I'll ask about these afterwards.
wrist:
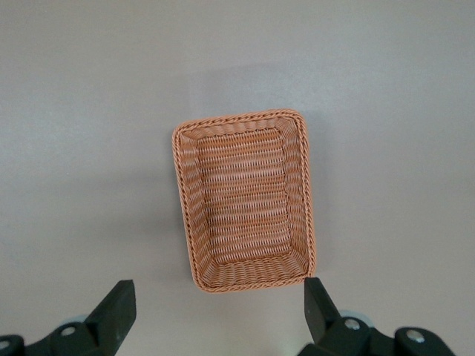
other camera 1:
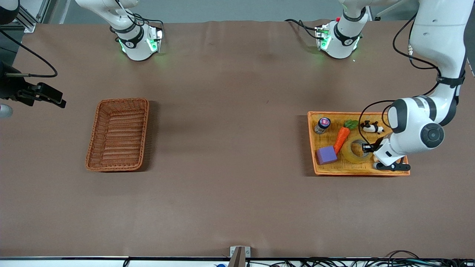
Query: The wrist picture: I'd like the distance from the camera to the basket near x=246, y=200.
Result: About 23.6 inches
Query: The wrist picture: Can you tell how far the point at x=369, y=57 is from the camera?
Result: About 21.6 inches
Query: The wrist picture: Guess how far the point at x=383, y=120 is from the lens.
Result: About 22.4 inches
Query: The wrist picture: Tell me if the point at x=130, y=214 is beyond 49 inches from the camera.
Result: No
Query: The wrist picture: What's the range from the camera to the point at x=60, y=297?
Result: About 25.4 inches
